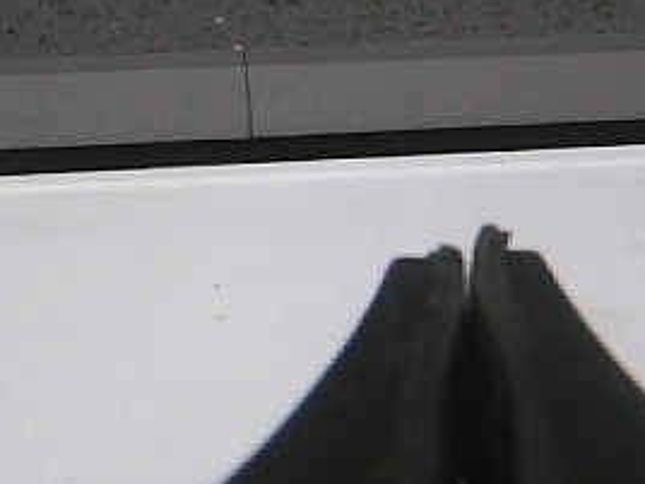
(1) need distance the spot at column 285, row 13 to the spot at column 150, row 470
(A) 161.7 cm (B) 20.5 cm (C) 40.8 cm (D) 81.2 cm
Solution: (B) 20.5 cm
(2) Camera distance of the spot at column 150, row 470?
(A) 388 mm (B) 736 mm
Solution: (A) 388 mm
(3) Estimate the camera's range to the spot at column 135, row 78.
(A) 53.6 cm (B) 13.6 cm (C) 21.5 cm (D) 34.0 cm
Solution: (A) 53.6 cm
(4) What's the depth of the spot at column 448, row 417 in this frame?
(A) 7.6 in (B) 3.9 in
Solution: (B) 3.9 in
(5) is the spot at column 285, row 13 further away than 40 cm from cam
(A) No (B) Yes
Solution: (B) Yes
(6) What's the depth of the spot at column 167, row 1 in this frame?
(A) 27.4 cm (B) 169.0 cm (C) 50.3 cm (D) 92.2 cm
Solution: (C) 50.3 cm
